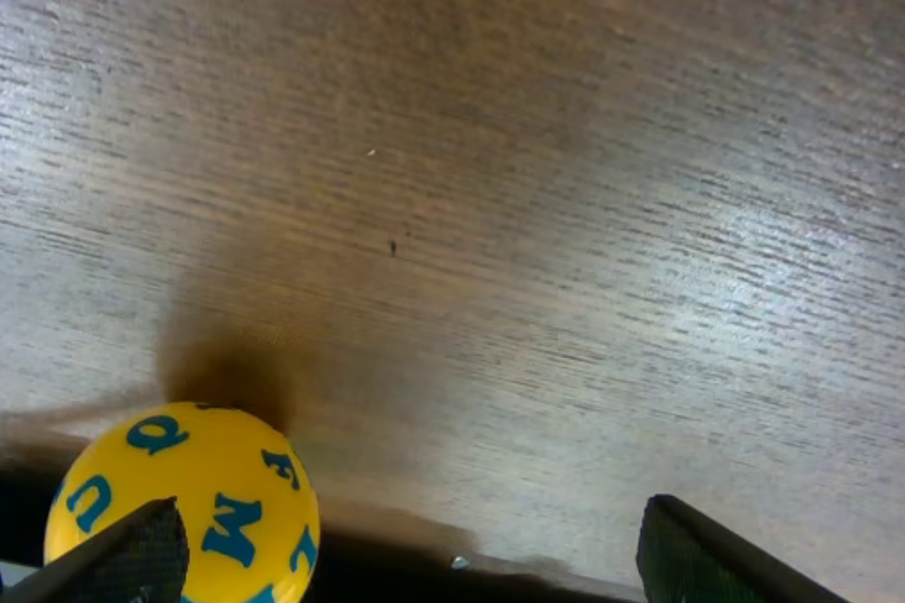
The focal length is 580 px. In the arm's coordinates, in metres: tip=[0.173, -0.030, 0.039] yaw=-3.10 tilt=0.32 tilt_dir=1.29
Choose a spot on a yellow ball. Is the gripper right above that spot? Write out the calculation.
Yellow ball: pixel (197, 455)
Where the gripper would land: (436, 318)
Error right in the image: about -0.052 m
Error up in the image: about -0.022 m
Image right, in the arm's axes = (cos(yaw), sin(yaw)) = (cos(-3.10), sin(-3.10)) = (-0.999, -0.042)
Image up, in the arm's axes = (-sin(yaw), cos(yaw)) = (0.042, -0.999)
Move = error right * image right + error up * image up = -0.052 * (-0.999, -0.042) + (-0.022) * (0.042, -0.999) = (0.051, 0.024) m
New position = tip + move = (0.173, -0.030) + (0.051, 0.024) = (0.224, -0.006) m
Length of the move = sqrt(0.051^2 + 0.024^2) = 0.056 m
Lined up (within 0.02 m)? 0.056 >= 0.02, so no
